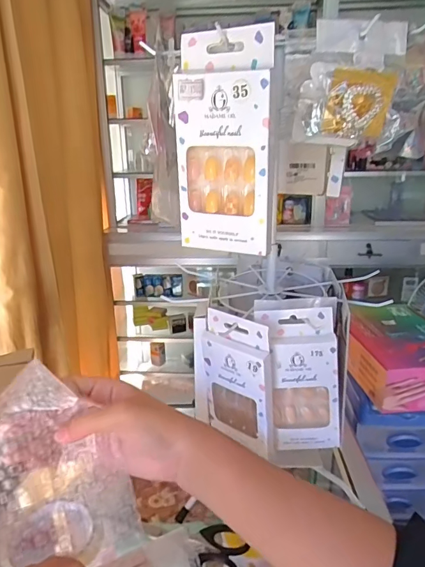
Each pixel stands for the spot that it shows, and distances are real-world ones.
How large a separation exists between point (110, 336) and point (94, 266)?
1.145ft

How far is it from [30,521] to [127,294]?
188.4 centimetres

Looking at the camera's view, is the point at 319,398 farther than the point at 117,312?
No

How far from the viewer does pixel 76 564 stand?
1.101 ft

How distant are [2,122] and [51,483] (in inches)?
38.53

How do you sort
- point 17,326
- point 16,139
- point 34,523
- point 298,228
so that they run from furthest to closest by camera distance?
point 298,228 > point 17,326 > point 16,139 > point 34,523

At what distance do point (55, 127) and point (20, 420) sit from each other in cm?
122.6

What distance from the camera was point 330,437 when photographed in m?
0.396

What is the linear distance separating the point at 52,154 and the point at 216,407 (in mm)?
1140

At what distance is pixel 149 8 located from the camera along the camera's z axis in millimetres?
1764

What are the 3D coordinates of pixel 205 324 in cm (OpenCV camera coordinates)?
(-0.6, 3.8, 40.0)

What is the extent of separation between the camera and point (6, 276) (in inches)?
45.17

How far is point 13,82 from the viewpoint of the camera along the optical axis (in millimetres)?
1063

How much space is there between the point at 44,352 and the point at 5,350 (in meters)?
0.127

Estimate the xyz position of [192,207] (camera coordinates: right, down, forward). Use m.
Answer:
(-0.015, -0.057, 0.314)

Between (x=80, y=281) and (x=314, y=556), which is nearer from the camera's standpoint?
(x=314, y=556)

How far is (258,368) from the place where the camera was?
1.177 ft

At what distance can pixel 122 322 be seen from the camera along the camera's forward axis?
226.2 cm

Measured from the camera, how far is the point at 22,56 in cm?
110.4

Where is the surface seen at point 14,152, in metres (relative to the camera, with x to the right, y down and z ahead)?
(-0.508, -0.334, 1.083)

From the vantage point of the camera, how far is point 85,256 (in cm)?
157.5

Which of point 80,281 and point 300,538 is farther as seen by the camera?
point 80,281

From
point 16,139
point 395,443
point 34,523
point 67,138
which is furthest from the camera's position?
point 67,138
